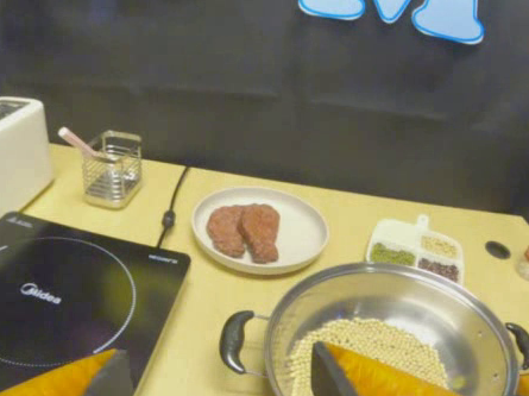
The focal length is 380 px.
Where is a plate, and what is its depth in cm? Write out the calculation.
Location: (301, 222)
Endpoints: (193, 230), (327, 230)
Size in pixels = 327 - 193 = 134 px
Actual size ≈ 22.7 cm
Distance from the camera = focal length · actual size / size in pixels = 380 · 22.7 / 134 = 64.4 cm
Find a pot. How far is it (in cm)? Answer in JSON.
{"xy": [396, 294], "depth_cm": 44.8}
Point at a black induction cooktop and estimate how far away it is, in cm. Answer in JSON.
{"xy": [52, 294], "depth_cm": 38.6}
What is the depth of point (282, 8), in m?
0.668
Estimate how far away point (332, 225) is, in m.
0.674
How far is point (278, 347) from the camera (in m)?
0.353
